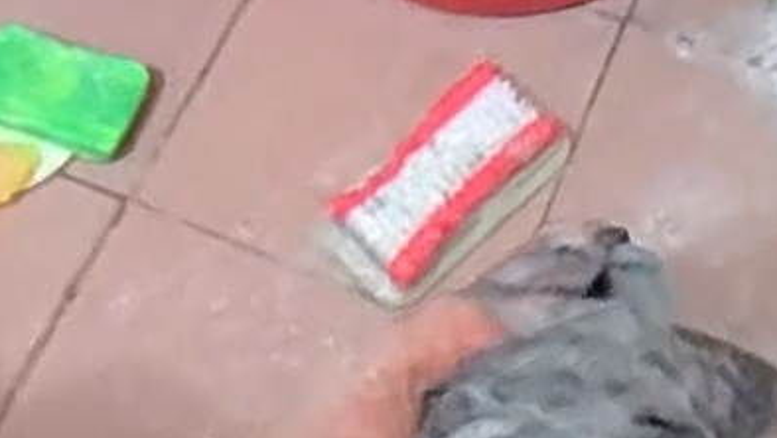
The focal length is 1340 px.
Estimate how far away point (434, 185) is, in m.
0.667
